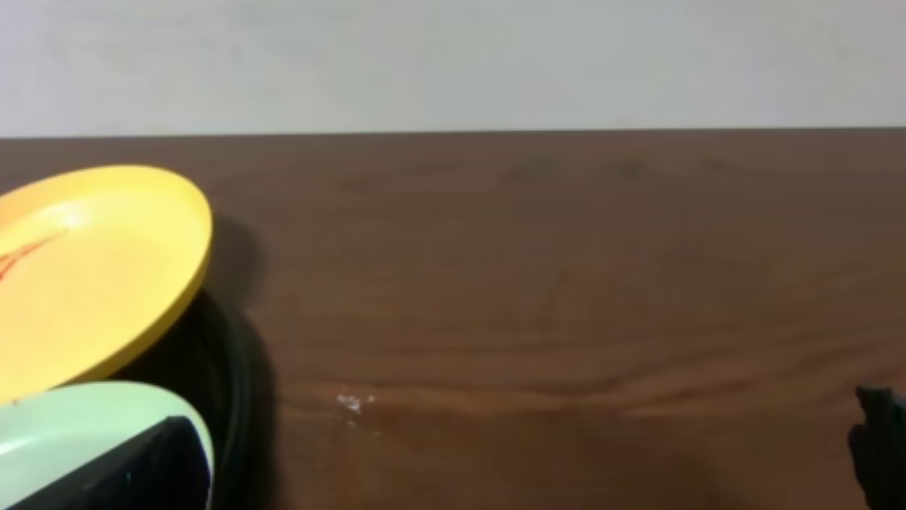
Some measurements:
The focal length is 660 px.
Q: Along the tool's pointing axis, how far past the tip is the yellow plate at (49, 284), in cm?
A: roughly 25.3 centimetres
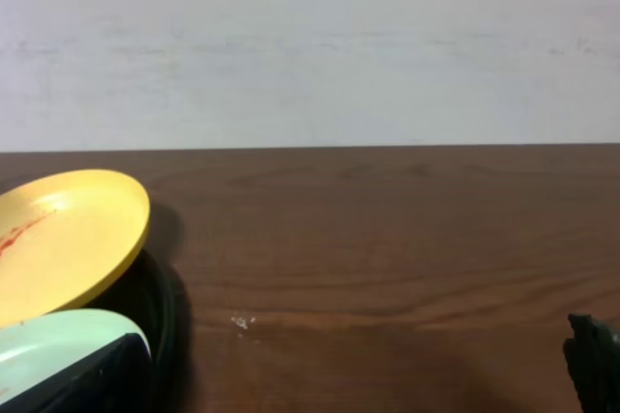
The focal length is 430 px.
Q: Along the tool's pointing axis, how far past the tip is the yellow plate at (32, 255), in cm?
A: roughly 24.2 centimetres
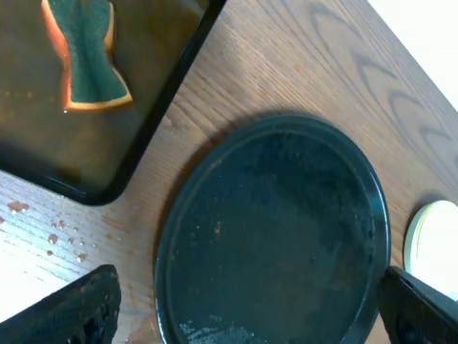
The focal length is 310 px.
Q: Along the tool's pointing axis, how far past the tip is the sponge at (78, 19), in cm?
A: roughly 21.5 centimetres
